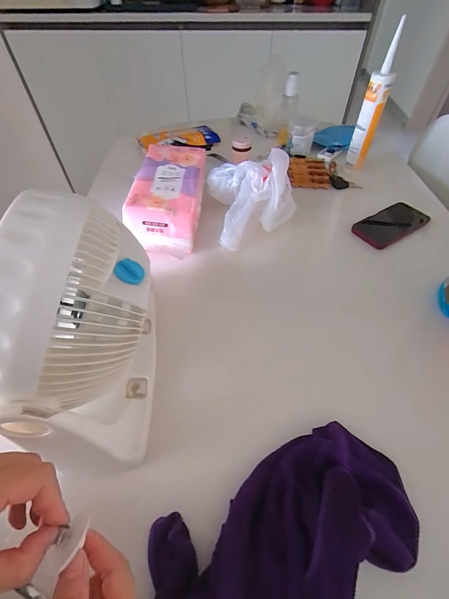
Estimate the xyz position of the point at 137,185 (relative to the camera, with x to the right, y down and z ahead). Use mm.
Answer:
(-172, -224, 566)

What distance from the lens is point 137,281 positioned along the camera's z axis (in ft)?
0.924

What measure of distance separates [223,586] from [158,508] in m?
0.097

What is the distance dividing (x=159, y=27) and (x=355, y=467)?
1775mm

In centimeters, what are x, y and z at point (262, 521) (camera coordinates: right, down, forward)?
(3.8, 21.9, 28.4)

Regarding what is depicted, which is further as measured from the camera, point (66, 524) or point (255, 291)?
point (255, 291)

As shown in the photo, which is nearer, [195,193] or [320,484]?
[320,484]

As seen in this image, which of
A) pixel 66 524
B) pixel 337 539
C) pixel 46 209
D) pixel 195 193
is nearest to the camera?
pixel 66 524

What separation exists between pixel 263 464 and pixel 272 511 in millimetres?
46

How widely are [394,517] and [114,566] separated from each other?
262 millimetres

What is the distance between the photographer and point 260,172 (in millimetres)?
555

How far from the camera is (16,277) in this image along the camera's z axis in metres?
0.206

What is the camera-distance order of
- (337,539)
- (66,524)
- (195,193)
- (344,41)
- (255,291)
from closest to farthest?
(66,524) → (337,539) → (195,193) → (255,291) → (344,41)

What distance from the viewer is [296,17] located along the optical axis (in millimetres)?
1240

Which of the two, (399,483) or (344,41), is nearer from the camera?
(399,483)

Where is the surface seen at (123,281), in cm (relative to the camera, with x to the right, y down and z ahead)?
(-9.7, -1.8, 27.6)

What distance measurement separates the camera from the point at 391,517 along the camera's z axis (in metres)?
0.285

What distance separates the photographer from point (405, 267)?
538 mm

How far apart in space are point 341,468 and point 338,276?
1.243 feet

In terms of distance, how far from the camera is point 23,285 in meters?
0.206

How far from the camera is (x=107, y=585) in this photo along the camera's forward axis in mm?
191

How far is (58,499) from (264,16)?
172.7 cm

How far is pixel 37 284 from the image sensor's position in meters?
0.210
